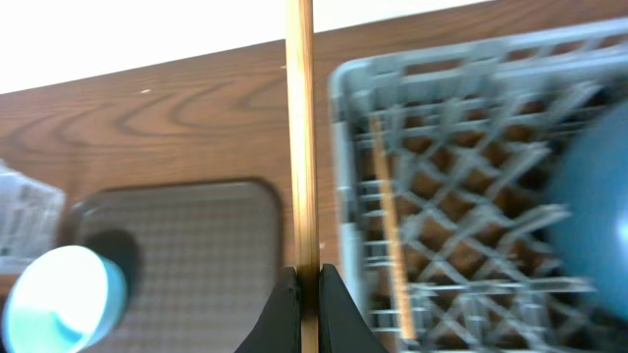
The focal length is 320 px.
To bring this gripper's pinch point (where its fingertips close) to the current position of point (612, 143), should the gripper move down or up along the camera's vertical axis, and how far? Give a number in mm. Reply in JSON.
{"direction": "up", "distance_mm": 58}

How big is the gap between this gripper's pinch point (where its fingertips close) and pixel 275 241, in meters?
0.28

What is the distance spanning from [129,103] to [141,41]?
9.5cm

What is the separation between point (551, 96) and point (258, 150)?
340mm

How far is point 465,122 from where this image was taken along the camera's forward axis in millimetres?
356

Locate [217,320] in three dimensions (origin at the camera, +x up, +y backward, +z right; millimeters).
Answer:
(-160, -348, -103)

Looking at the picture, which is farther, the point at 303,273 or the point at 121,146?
the point at 121,146

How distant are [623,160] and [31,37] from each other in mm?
684

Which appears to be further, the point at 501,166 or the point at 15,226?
the point at 15,226

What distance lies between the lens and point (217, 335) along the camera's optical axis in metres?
0.34

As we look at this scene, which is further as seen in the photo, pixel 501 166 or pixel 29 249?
pixel 29 249

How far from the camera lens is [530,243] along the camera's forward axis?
0.30 meters

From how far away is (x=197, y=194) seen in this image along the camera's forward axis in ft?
1.34

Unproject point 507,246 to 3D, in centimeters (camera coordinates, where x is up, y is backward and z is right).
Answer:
(-7.0, -31.1, 19.4)

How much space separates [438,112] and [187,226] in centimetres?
33.1

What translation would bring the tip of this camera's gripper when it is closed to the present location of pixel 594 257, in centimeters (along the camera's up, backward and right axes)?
(-2.4, -13.1, 20.3)

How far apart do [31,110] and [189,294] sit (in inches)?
17.39

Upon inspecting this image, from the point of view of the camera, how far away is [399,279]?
1.003ft

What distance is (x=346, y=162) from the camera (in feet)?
0.92

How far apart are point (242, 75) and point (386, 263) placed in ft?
1.08

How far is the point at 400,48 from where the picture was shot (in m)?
0.43

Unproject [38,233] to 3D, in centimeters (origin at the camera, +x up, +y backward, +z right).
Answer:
(-7.5, -40.4, -34.9)

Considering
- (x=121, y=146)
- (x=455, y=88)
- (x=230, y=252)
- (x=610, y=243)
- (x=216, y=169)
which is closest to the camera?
(x=610, y=243)

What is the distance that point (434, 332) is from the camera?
0.29m

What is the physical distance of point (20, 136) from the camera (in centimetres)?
51.1

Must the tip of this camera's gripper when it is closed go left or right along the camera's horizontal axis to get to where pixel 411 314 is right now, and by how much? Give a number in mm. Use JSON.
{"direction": "right", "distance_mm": 96}

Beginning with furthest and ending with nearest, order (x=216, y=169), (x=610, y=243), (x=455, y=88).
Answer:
(x=216, y=169) > (x=455, y=88) > (x=610, y=243)
